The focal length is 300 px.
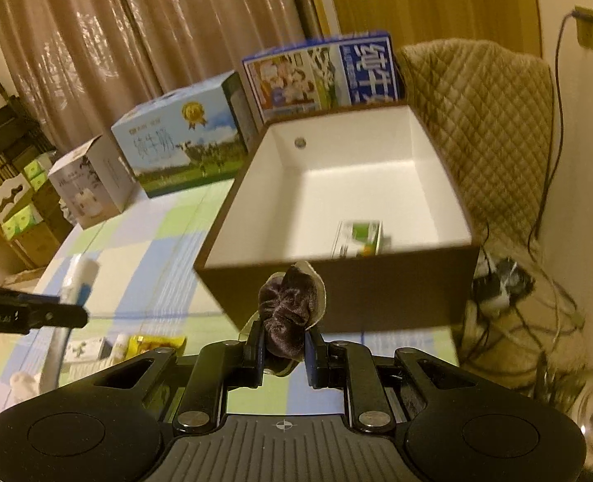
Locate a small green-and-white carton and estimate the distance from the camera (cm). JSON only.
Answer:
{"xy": [357, 239], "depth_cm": 36.4}

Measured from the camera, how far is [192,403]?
0.06 m

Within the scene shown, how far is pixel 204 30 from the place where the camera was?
1189mm

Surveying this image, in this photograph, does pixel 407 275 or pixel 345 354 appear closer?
pixel 345 354

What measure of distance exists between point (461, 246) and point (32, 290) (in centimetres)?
162.9

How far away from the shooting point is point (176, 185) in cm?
64.6

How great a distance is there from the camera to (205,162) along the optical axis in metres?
0.60

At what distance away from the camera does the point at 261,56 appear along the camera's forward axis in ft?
1.65

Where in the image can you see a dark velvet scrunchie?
(289,307)

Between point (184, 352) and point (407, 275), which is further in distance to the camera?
point (184, 352)

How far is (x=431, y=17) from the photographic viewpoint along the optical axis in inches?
18.61

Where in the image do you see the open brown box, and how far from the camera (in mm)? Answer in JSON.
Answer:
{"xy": [338, 296], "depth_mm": 264}

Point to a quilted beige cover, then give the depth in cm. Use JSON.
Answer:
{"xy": [478, 127], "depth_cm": 56.2}

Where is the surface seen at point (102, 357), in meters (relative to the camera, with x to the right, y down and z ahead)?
(-0.260, 0.154, 0.334)

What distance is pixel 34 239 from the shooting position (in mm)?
1046

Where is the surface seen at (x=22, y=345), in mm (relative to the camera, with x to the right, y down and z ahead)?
(-543, 200, 408)

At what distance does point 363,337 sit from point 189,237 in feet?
1.15

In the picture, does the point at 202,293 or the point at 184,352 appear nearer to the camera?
the point at 184,352

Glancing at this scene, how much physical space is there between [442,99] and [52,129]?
2174 millimetres

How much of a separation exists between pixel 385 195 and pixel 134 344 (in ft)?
1.37

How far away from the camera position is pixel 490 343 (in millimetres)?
535
